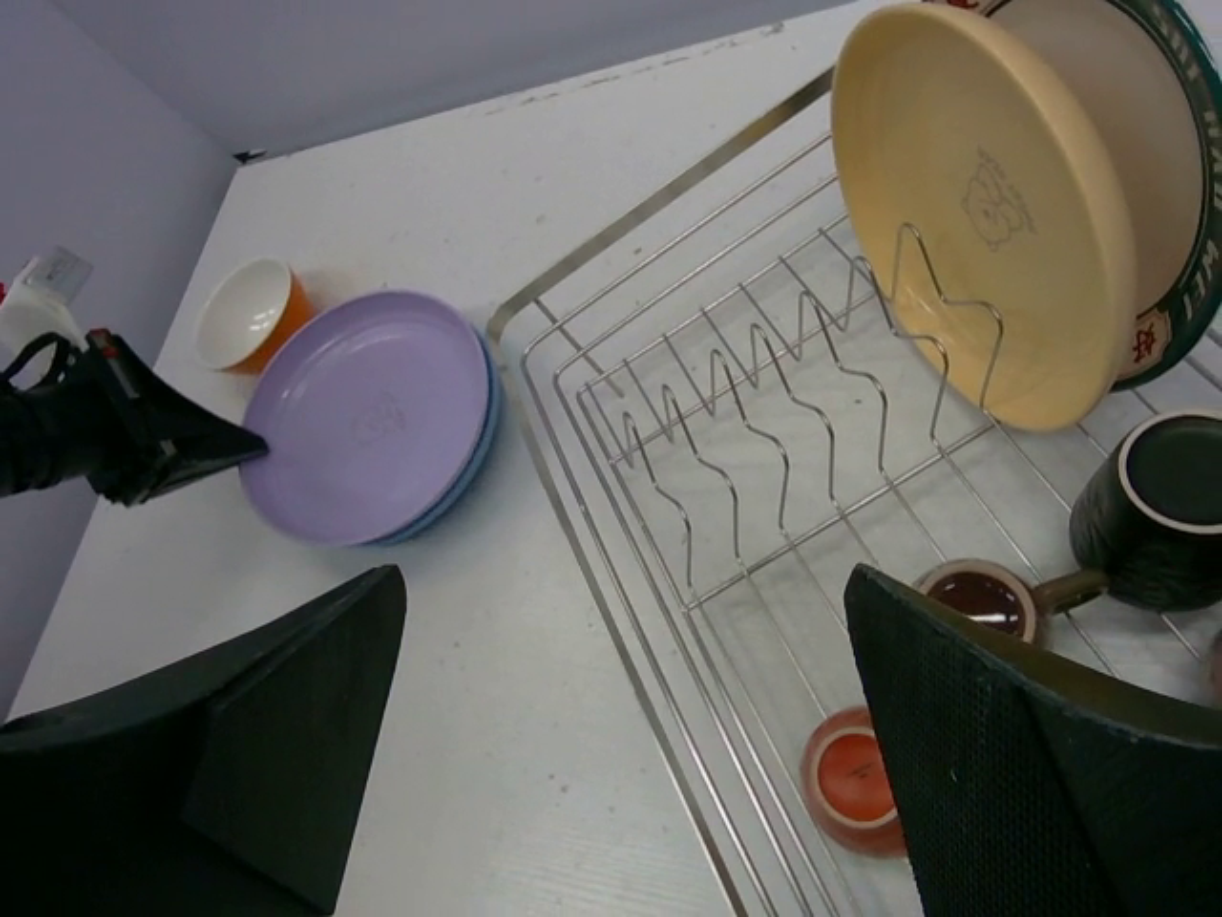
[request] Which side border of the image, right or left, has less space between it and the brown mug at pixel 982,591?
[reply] right
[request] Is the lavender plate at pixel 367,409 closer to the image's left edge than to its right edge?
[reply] yes
